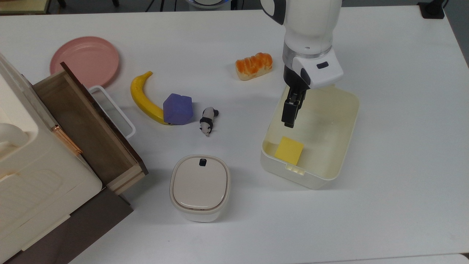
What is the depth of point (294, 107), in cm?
67.1
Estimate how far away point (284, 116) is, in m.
0.70
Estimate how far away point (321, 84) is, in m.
0.58
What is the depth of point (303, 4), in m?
0.51
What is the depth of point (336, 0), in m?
0.51
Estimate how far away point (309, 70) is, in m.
0.58
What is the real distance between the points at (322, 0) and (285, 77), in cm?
19.6
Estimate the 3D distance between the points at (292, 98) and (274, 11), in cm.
18.3
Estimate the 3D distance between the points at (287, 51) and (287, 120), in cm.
16.2
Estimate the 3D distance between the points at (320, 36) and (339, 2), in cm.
6.1
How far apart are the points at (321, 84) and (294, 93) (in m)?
0.10
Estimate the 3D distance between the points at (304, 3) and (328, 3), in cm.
3.6
